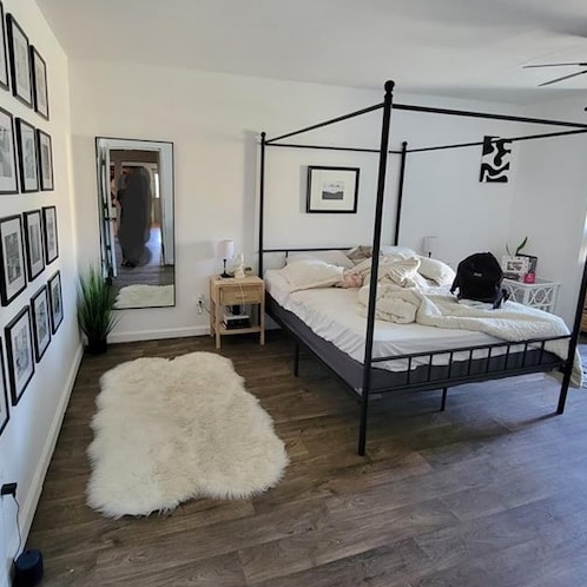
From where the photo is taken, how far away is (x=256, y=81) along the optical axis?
382 centimetres

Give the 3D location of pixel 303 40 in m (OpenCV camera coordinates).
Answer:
(0.07, -1.78, 2.80)

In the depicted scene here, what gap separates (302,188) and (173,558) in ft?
11.0

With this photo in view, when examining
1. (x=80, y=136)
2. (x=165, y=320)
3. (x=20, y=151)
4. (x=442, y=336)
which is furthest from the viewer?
(x=165, y=320)

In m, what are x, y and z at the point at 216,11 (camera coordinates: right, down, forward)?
(-0.46, -1.68, 2.34)

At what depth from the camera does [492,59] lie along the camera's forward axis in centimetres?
314

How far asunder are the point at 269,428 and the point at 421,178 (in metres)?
3.35

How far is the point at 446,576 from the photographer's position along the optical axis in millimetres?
1762

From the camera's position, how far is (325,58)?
10.4 ft

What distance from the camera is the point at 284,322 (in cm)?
360

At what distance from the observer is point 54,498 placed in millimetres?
2040

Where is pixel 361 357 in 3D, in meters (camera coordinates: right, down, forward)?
(0.40, 0.37, 2.46)

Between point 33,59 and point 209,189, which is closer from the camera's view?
point 33,59

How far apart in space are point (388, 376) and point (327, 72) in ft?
8.88

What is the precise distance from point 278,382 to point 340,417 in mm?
642

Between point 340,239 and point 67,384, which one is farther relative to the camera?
point 340,239

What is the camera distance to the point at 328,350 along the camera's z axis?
282 centimetres

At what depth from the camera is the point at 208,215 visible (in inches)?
156

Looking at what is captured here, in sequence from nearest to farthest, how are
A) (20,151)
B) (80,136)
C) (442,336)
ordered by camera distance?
(20,151)
(442,336)
(80,136)

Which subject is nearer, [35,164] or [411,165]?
[35,164]

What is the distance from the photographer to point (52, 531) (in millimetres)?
1857

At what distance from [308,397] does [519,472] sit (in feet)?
4.55

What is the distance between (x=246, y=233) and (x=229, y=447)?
228cm
